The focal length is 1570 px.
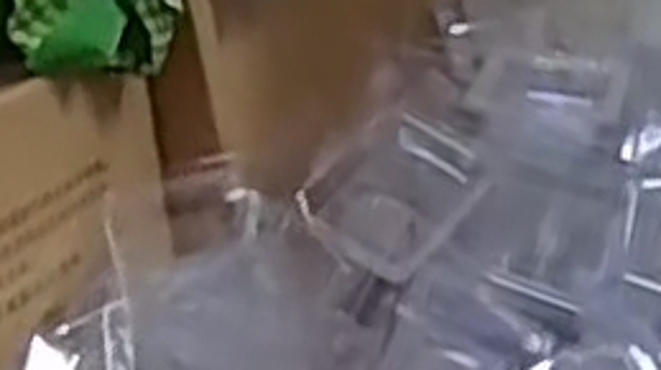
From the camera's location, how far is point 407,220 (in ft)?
2.509

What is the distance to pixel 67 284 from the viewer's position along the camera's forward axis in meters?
0.748

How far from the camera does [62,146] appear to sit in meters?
0.756

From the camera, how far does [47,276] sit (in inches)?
28.90

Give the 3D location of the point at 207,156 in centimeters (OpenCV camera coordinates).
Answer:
(-6.5, -1.5, 83.3)

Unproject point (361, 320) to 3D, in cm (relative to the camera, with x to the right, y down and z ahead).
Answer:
(1.5, 6.4, 74.4)

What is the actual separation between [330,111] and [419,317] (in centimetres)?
21.0

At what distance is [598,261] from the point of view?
75.6 cm

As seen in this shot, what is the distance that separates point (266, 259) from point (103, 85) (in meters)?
0.130

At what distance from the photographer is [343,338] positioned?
74.4 cm

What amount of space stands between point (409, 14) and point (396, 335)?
1.098ft

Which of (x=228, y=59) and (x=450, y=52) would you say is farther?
(x=450, y=52)

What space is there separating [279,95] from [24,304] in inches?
8.51

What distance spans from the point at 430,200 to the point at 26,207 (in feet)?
0.634

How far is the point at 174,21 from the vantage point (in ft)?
2.532

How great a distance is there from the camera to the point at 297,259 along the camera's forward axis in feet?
2.440

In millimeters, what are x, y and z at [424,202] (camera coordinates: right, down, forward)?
(46, 9, 770)

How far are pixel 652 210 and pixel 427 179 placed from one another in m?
0.111

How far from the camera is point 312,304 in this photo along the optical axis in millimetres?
745
